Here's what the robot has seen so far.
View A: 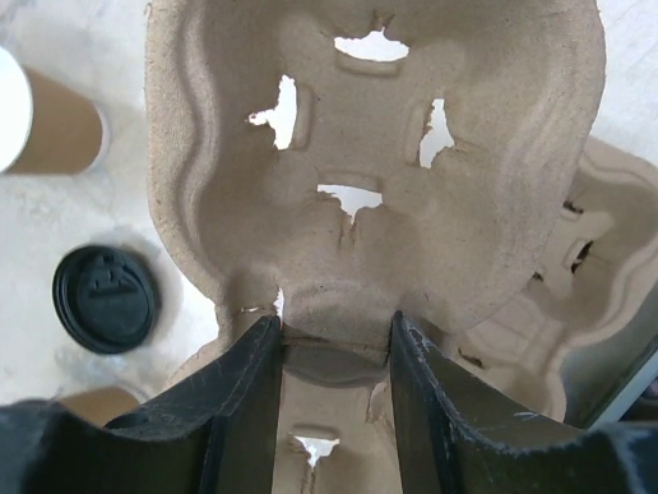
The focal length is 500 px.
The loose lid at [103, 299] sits 16.2 inches from the camera.
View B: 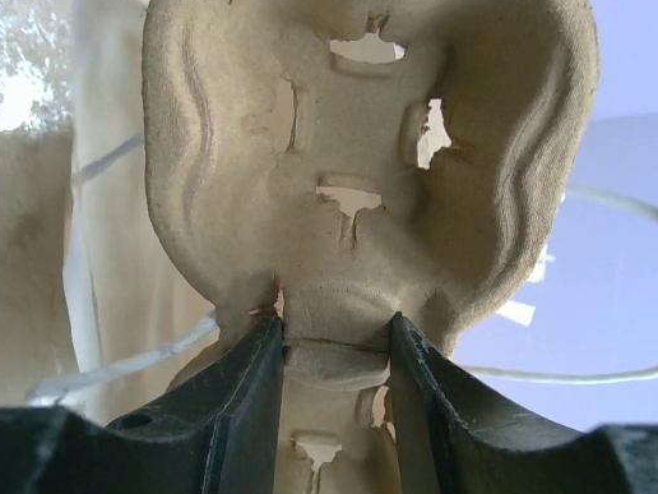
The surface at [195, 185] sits 4.9 inches from the camera.
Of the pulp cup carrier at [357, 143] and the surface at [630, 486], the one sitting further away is the pulp cup carrier at [357, 143].
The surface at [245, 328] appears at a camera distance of 5.5 inches.
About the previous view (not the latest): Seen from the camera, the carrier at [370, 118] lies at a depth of 5.9 inches.
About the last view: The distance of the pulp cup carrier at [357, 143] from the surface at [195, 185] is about 2.1 inches.
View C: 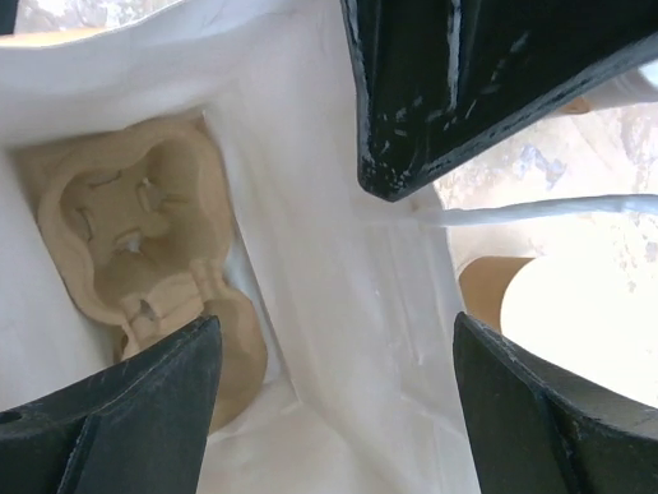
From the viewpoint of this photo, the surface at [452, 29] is 3.8 inches away.
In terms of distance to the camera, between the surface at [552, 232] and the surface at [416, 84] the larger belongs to the surface at [552, 232].
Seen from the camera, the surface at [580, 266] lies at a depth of 20.0 inches.
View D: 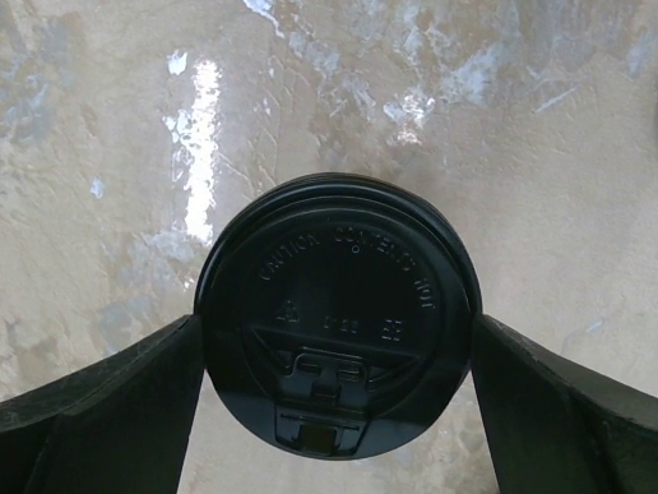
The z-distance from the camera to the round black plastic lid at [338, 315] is 5.6 inches.
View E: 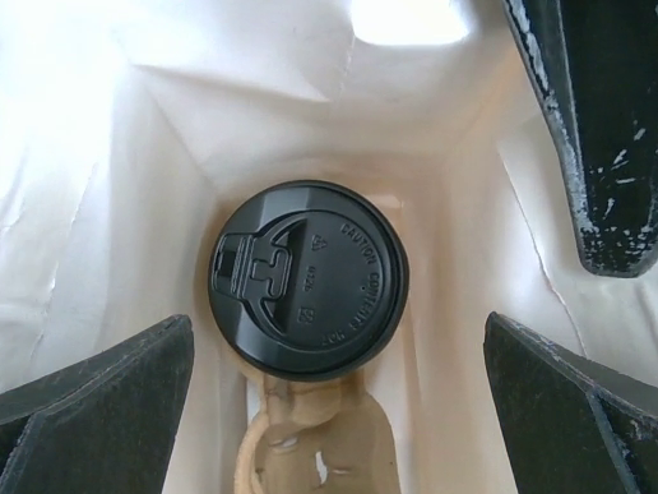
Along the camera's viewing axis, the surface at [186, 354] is 5.7 inches out.
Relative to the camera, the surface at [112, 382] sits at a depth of 3.8 inches.
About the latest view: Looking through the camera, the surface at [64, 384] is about 3.6 inches away.
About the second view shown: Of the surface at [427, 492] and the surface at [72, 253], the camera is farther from the surface at [72, 253].
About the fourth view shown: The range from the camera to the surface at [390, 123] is 9.1 inches.
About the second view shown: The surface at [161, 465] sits 1.8 inches from the camera.
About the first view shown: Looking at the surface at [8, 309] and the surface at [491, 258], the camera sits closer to the surface at [491, 258].
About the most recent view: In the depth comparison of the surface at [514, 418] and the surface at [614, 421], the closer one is the surface at [614, 421].
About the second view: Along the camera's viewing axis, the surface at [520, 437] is 2.5 inches out.
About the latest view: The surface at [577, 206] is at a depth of 4.1 inches.
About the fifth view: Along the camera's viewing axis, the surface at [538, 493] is 4.1 inches out.
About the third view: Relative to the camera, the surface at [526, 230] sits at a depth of 18.9 inches.
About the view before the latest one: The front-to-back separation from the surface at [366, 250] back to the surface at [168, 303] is 4.7 inches.
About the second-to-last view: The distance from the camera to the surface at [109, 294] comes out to 10.1 inches.
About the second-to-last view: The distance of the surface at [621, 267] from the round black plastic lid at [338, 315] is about 6.8 inches.
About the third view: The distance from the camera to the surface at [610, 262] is 20.5 inches.
